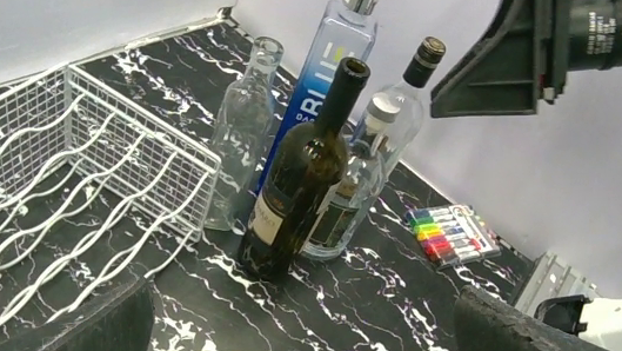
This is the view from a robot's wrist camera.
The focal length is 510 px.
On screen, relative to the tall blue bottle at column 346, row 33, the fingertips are lower.
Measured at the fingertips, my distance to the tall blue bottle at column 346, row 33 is 0.437 m.
